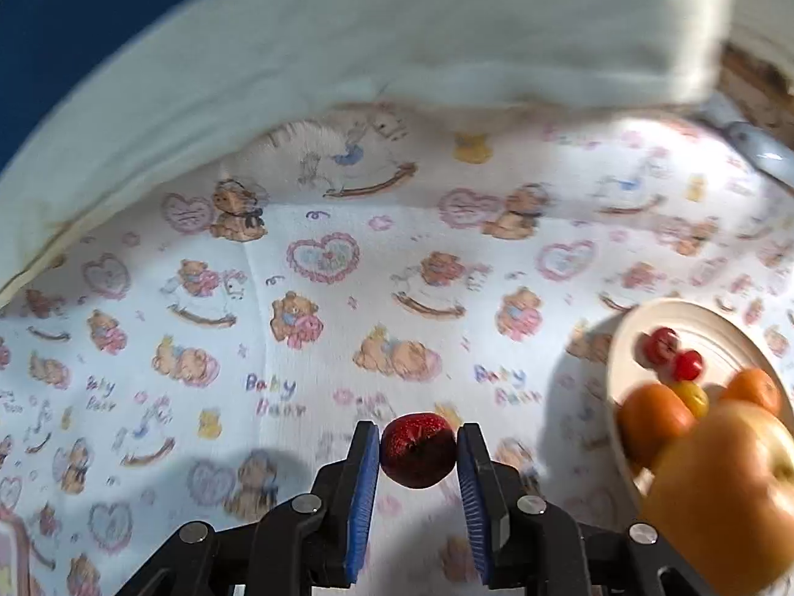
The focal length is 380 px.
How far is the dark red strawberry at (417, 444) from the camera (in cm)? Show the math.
Physical size ≈ 2.7 cm
Edge pixels: (417, 412), (417, 489)
Apparent size = 489 − 412 = 77 px
Depth = focal length × physical size ÷ apparent size = 380 × 2.7 ÷ 77 = 13.3 cm
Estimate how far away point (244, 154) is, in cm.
12.7
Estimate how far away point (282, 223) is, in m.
0.160
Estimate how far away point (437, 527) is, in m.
0.162
